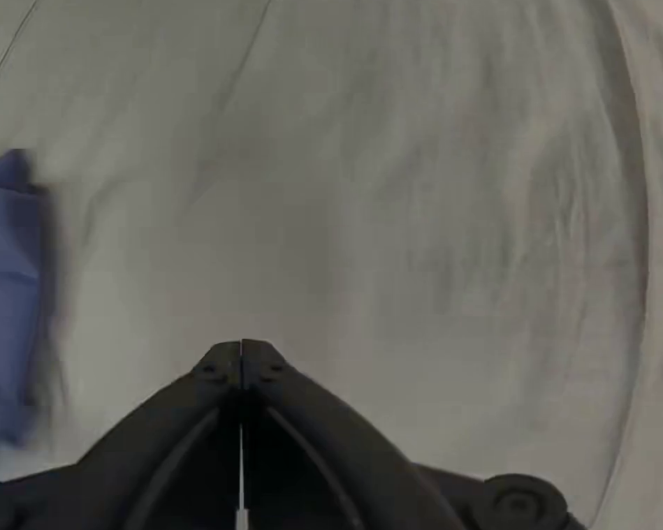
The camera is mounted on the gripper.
- Does the camera see the surface at column 86, row 362 from a shorter distance than the surface at column 478, row 472?
- nope
- Please report the distance between the lens and the surface at column 471, row 422. Roughly is fine.
- ~6 inches
- Compute the depth of the surface at column 457, row 93 in camera coordinates. Roughly is fine.
- ~7 inches
- Tell me which of the surface at column 459, row 195 and the surface at column 205, row 56 is more distant from the lens.
- the surface at column 205, row 56
- distance from camera to the surface at column 406, row 370? Roughly is fine.
- ~6 inches
